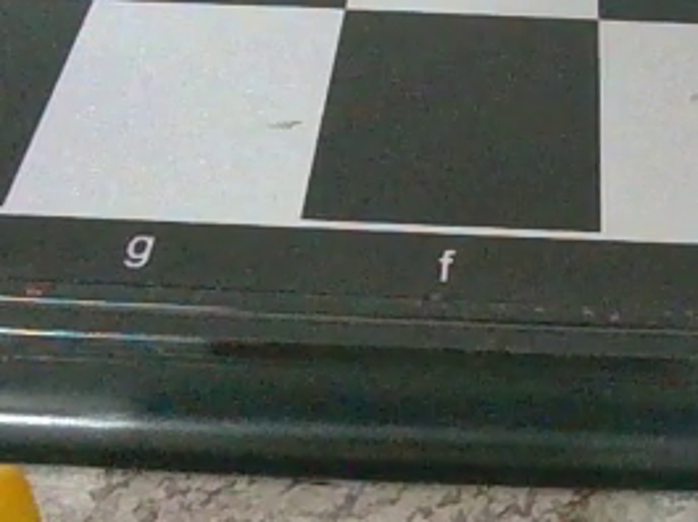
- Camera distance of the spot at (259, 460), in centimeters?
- 16.1 cm, roughly.
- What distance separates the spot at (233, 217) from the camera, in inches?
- The depth is 5.6 in.
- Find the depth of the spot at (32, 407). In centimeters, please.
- Estimated at 16.1 cm.
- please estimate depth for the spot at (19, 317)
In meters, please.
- It's roughly 0.139 m from the lens.
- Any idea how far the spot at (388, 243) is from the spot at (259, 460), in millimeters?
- My estimate is 43 mm.
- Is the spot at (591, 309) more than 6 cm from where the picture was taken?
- yes
